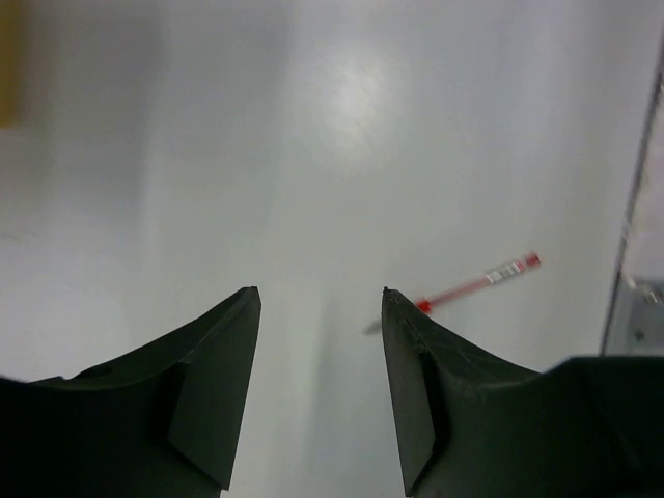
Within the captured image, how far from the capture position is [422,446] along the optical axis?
3.39 inches

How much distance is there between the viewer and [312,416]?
1.086ft

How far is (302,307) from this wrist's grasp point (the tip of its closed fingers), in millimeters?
174

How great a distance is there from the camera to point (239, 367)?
0.407ft

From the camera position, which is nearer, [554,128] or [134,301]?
[554,128]

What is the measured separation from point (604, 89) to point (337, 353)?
0.27 metres

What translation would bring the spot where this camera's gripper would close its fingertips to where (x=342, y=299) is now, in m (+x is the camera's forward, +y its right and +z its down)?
(0.166, 0.012, 0.020)

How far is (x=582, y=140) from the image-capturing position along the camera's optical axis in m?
0.28

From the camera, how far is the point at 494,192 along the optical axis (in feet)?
0.95

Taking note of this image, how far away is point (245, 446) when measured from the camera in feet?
1.12

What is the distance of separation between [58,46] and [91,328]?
0.23 meters

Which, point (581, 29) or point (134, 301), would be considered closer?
point (581, 29)

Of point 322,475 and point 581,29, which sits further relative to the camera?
point 322,475

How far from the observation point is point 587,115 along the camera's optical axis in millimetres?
277

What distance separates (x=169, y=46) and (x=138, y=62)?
0.03 metres

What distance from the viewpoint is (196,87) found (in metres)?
0.31

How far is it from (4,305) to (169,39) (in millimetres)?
269

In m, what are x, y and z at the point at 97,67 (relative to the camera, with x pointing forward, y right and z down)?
(0.315, -0.187, -0.142)

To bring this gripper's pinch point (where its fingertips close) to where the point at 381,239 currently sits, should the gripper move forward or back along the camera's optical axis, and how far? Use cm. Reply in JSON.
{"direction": "forward", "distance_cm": 15.6}

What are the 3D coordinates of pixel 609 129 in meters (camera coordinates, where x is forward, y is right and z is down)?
(0.276, 0.188, -0.083)

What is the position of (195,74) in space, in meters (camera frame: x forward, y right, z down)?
(0.306, -0.106, -0.133)

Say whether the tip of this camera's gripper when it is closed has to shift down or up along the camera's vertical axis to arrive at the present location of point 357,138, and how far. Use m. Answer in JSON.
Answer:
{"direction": "up", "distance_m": 0.100}

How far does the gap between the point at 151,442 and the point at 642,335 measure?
32.9 centimetres

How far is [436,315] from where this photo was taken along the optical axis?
1.009 ft

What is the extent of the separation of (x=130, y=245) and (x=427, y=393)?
314 millimetres
